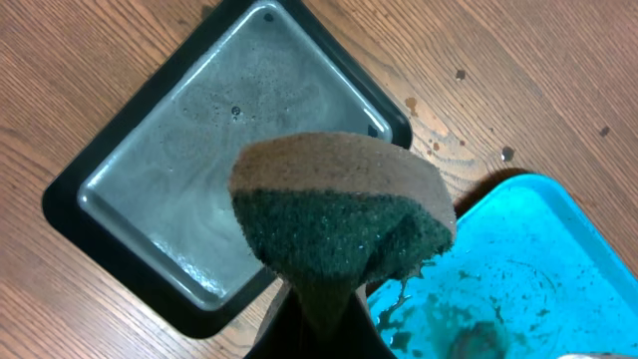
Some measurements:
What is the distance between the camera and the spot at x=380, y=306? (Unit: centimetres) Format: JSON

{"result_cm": 32.8}

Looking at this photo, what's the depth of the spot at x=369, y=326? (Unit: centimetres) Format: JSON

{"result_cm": 6.6}

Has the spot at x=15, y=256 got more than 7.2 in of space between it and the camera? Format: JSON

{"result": true}

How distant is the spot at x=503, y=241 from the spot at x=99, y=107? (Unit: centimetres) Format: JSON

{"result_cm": 40.3}

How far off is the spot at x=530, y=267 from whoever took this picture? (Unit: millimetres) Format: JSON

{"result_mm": 329}

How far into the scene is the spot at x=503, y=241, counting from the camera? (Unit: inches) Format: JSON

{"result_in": 12.7}

